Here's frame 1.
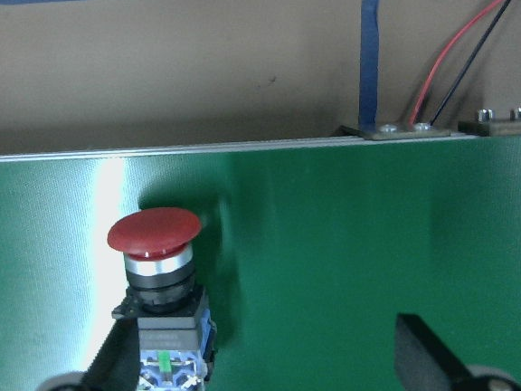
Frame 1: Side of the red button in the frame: left.
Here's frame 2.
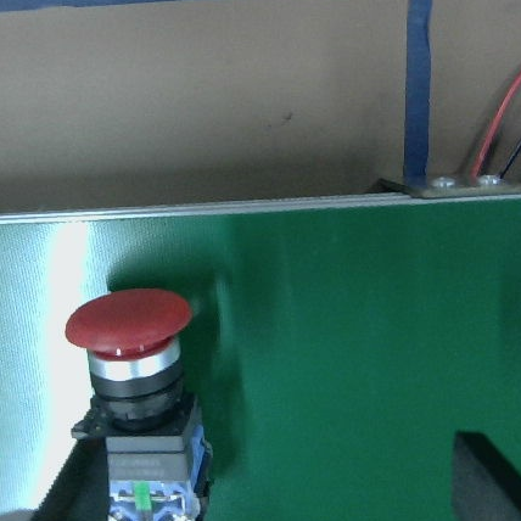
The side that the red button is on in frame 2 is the left.
